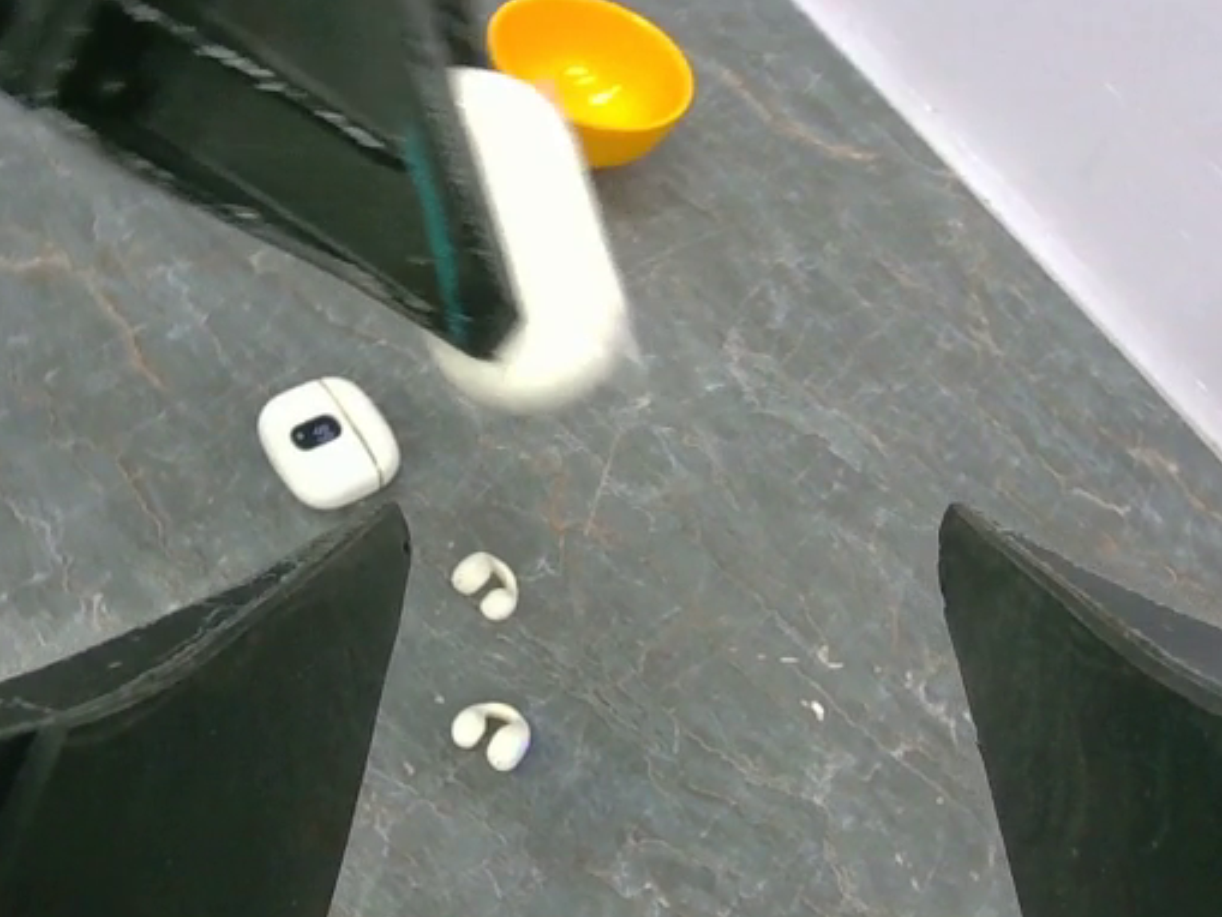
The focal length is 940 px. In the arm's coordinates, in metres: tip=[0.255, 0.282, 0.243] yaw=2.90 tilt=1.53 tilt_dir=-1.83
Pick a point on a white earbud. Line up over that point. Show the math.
White earbud: pixel (510, 742)
Where the gripper would land: (453, 848)
Offset right in the picture: about 0.013 m
Offset up in the picture: about 0.033 m
Picture right, in the arm's axes = (cos(yaw), sin(yaw)) = (cos(2.90), sin(2.90)) = (-0.971, 0.239)
Picture up, in the arm's axes = (-sin(yaw), cos(yaw)) = (-0.239, -0.971)
Move = offset right * picture right + offset up * picture up = 0.013 * (-0.971, 0.239) + 0.033 * (-0.239, -0.971) = (-0.021, -0.029) m
Target = tip + move = (0.255, 0.282) + (-0.021, -0.029) = (0.234, 0.253) m
Length of the move = sqrt((-0.021)^2 + (-0.029)^2) = 0.036 m
Already lined up (within 0.02 m)? 0.036 >= 0.02, so no
